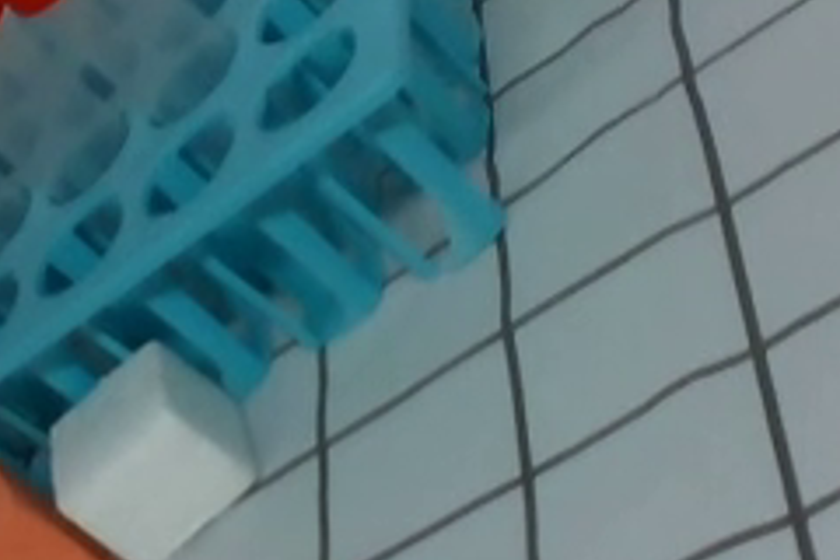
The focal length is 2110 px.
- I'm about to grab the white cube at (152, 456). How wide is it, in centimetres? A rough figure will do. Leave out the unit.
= 4
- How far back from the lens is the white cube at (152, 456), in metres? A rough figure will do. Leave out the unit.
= 0.44
